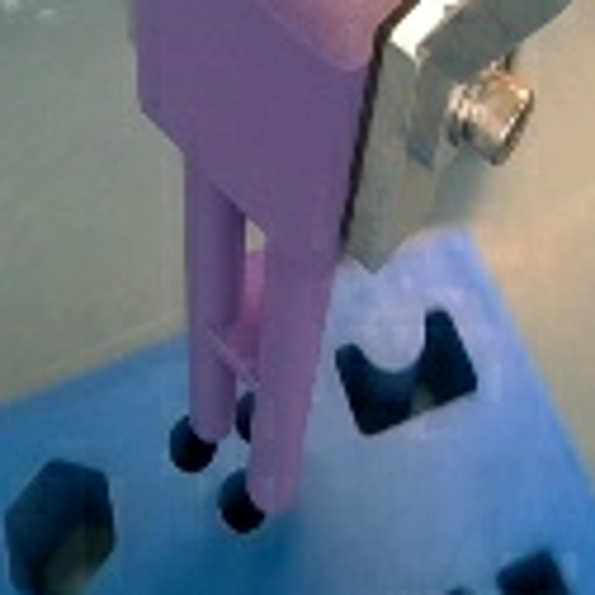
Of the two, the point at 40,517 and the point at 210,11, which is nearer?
the point at 210,11

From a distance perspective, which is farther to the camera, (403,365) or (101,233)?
(101,233)

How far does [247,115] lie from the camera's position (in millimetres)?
146

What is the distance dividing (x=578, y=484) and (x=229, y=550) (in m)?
0.125

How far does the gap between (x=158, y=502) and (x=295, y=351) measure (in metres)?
0.117

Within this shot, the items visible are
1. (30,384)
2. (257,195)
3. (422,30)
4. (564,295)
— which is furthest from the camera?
(564,295)

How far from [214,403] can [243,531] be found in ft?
0.292

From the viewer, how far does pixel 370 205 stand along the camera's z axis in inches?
5.62

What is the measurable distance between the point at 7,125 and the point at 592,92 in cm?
33.2

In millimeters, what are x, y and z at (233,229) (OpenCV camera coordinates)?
(-15, -12, 173)

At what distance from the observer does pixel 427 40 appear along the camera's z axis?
120 mm

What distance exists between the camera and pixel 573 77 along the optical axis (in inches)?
16.93

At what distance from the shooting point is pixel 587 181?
0.398m

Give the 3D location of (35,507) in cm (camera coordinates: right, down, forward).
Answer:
(-10.1, 6.1, 28.0)

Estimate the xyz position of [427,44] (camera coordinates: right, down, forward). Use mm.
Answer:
(21, -31, 120)

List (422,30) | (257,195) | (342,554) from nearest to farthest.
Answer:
(422,30) → (257,195) → (342,554)

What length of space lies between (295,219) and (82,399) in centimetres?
16.3

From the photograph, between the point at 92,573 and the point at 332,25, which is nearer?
the point at 332,25

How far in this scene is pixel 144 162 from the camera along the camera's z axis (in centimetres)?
40.0

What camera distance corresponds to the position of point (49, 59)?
0.435m

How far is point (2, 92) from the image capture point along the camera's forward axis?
423 millimetres

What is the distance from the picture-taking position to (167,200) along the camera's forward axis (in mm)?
389
